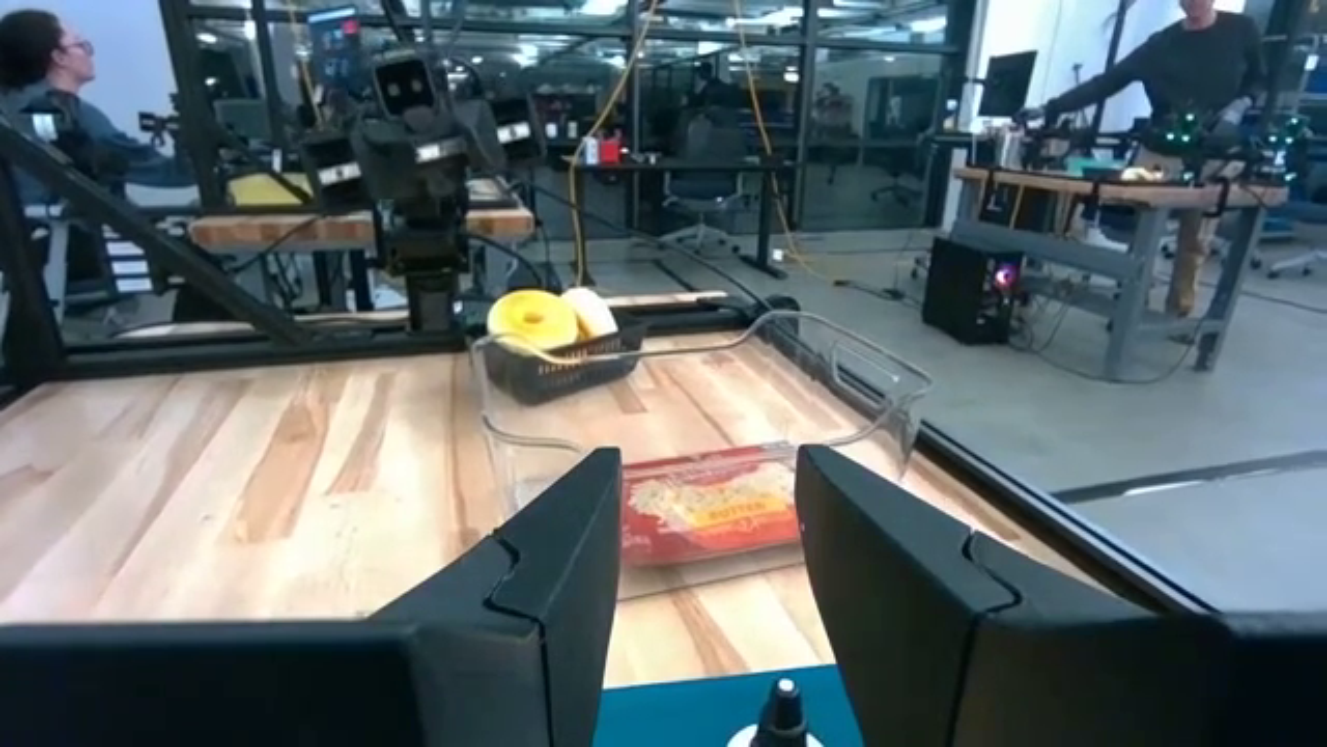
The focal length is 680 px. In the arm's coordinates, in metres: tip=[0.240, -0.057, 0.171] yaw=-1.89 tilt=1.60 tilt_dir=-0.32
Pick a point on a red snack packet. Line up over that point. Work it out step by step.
Red snack packet: at (708, 501)
Where the gripper would land: below the image
Error right in the image ≈ 0.015 m
Error up in the image ≈ 0.267 m
Image right, in the arm's axes = (cos(yaw), sin(yaw)) = (cos(-1.89), sin(-1.89)) = (-0.314, -0.949)
Image up, in the arm's axes = (-sin(yaw), cos(yaw)) = (0.949, -0.314)
Move = error right × image right + error up × image up = 0.015 × (-0.314, -0.949) + 0.267 × (0.949, -0.314) = (0.249, -0.098) m
New position = tip + move = (0.240, -0.057) + (0.249, -0.098) = (0.489, -0.155) m
Length of the move = √(0.249² + (-0.098)²) = 0.268 m
Lined up before the move (within 0.02 m)? 0.268 ≥ 0.02, so no
